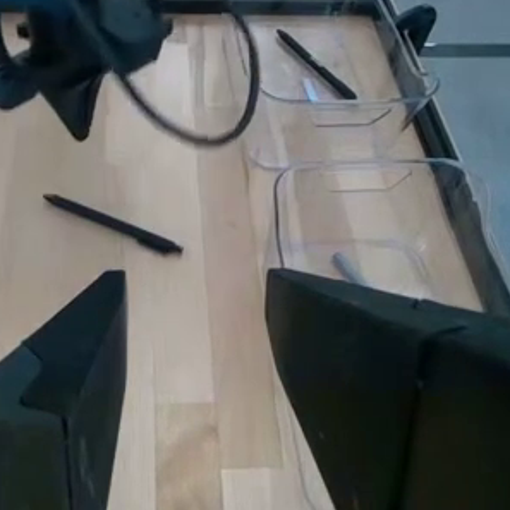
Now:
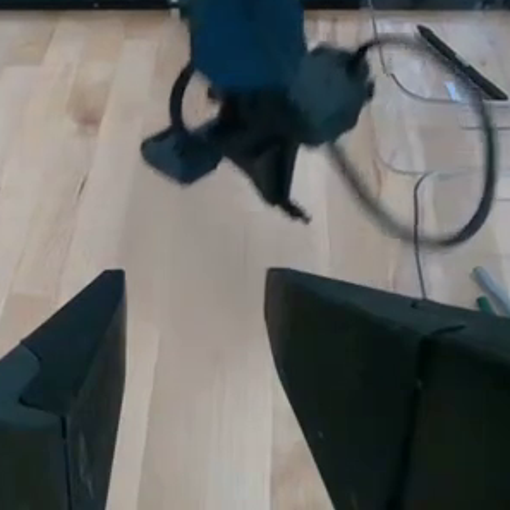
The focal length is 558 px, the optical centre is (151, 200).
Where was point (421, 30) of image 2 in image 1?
[280, 34]
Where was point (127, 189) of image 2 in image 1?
[2, 198]
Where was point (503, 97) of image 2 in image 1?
[353, 96]
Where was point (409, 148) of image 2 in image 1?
[273, 146]
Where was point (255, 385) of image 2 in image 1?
[137, 385]
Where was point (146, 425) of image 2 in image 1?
hidden
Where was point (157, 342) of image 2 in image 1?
hidden
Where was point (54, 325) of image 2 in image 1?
on the gripper
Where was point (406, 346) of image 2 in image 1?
on the gripper
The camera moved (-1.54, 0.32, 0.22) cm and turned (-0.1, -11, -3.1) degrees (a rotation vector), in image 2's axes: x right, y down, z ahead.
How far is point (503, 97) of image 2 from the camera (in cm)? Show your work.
Match in image 1: (353, 96)
Lens distortion: too large to triangulate
Estimated depth ≈ 57.5 cm
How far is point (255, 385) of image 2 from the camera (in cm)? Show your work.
Match in image 1: (137, 385)
Lens distortion: small
Corrected for the turn = (137, 385) rotated by (0.1, 11, 3.1) degrees = (235, 388)
Disparity in x = 235 - 255 = -20 px
Pixels from centre = 235 - 151 = 84 px
Depth = (focal length × move right - pixels from centre × move ahead) / disparity = (558 × (-1.54) - 84 × 0.22) / (-20) = (-859.32 - 18.48) / (-20) = -877.8 / (-20) = 43.9 cm
